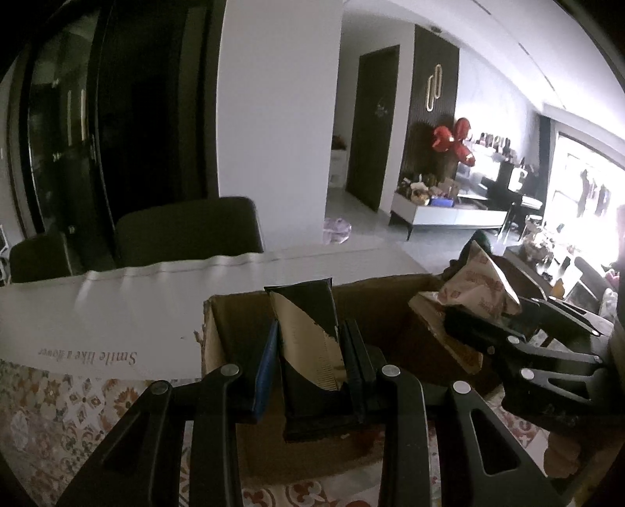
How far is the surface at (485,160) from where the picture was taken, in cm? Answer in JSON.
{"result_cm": 229.0}

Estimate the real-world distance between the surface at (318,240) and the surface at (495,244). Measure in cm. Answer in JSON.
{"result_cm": 267.0}

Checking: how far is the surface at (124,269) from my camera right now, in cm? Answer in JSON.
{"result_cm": 43.4}

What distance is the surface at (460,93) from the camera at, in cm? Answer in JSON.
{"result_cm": 176.9}

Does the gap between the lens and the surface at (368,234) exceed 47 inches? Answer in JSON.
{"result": true}

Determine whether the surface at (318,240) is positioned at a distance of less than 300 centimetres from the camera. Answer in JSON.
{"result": true}

